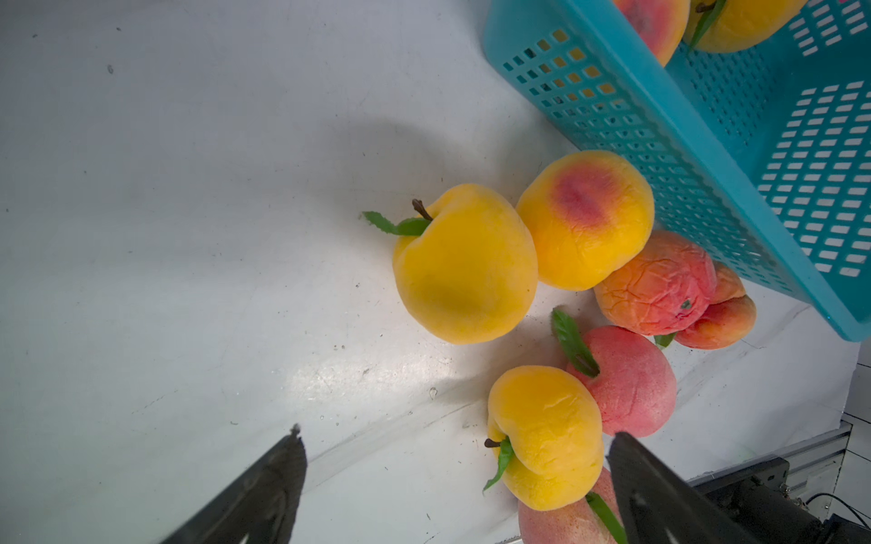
Relative to the green leaf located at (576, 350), does the gripper go away from or toward it when sliding slightly right in the camera's view? toward
To get rid of the green leaf with a single half-width crop, which side should I cut away, left or right? right
